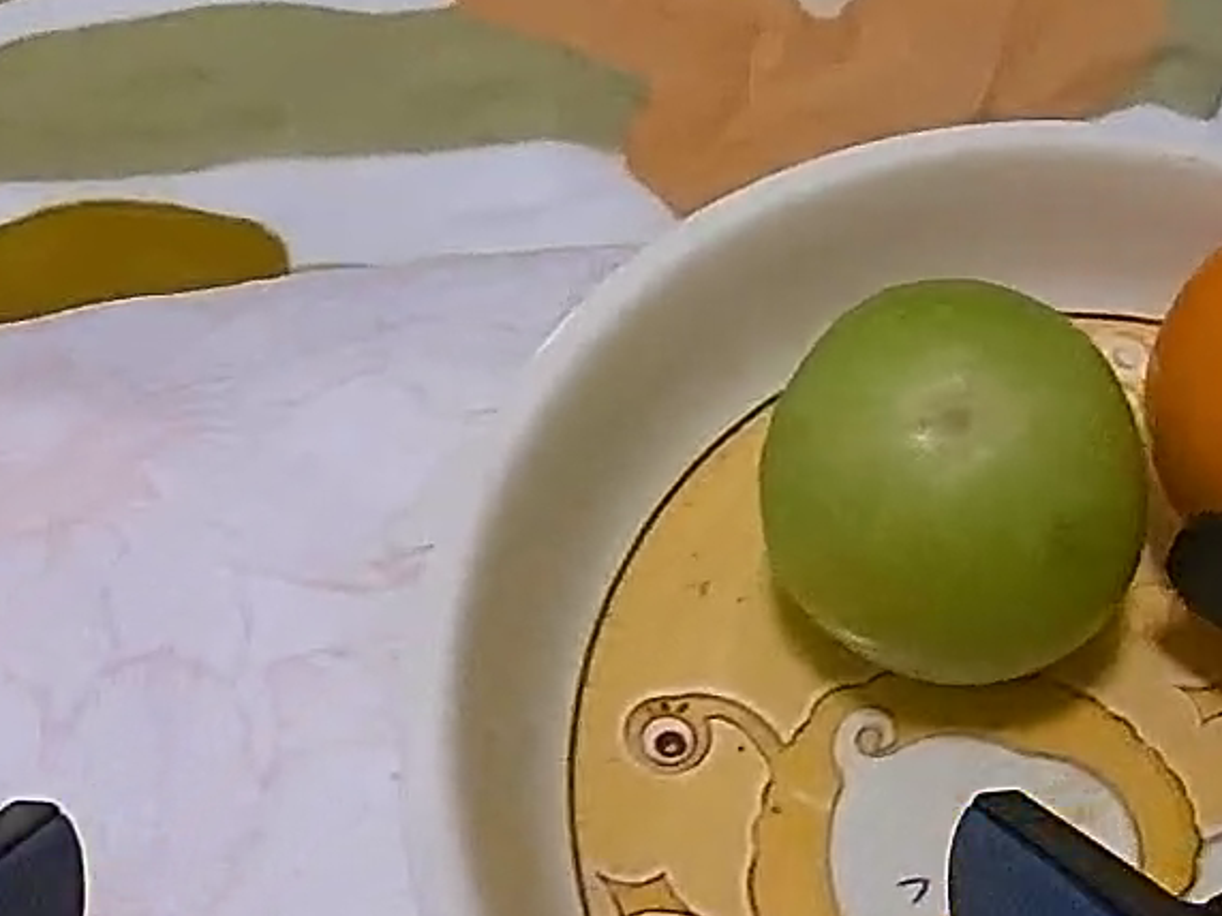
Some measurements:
When the plate at (677, 825) is moved to the green apple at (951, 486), does it go right or left in the photo?
=> right
Relative to the photo, should the green apple be pushed down or up so it arrives at the plate at (677, 825)?
=> down
Given a 10 cm finger opening, is the green apple narrow enough?
=> yep
